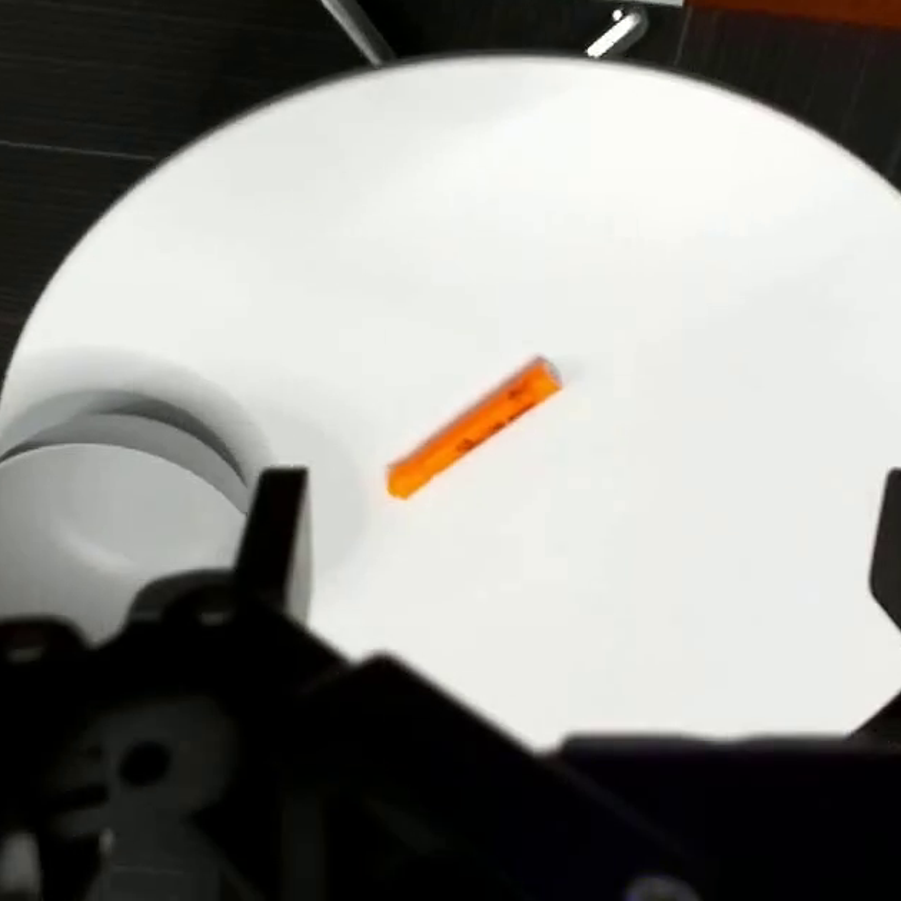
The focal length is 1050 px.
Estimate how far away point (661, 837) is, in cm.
7.4
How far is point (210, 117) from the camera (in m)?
1.244
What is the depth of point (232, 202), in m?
0.522
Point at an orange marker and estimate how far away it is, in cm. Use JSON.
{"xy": [534, 383], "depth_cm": 55.7}
